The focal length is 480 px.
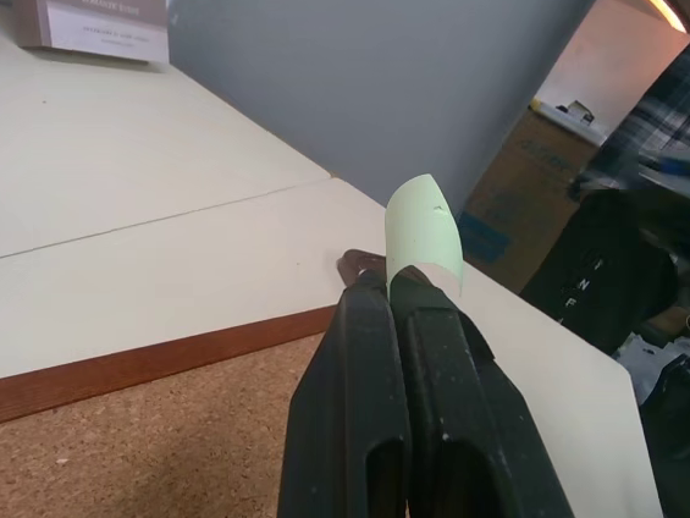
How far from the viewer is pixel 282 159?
0.57m

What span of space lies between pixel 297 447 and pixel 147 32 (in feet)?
2.17

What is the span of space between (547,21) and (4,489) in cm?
98.5

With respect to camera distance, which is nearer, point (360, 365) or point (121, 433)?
point (360, 365)

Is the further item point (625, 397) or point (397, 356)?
point (625, 397)

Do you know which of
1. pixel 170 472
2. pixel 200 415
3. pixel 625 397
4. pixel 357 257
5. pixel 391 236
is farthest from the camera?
pixel 625 397

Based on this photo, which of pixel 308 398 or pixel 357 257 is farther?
pixel 357 257

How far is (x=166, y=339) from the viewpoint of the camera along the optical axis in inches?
9.73

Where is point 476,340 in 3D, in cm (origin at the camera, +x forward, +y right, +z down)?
(7.1, 1.9, 1.2)

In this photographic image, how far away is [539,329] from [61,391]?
0.46 m

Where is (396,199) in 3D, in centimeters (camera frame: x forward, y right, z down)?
(12.8, 1.4, -1.6)

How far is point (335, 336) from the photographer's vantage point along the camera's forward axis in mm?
71

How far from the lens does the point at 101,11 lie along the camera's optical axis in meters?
0.53

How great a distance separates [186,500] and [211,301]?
0.441 ft

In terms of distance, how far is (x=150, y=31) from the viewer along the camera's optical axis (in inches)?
23.57

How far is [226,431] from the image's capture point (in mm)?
205

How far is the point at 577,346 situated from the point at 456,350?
529 mm

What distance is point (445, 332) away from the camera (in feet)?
0.23

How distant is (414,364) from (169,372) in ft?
0.59

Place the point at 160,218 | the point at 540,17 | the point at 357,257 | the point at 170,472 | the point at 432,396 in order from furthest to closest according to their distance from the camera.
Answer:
the point at 540,17 → the point at 357,257 → the point at 160,218 → the point at 170,472 → the point at 432,396

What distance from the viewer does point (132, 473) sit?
172 millimetres

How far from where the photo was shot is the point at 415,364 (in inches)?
2.55

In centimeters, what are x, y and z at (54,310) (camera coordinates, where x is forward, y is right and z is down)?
(22.9, -13.8, 2.5)
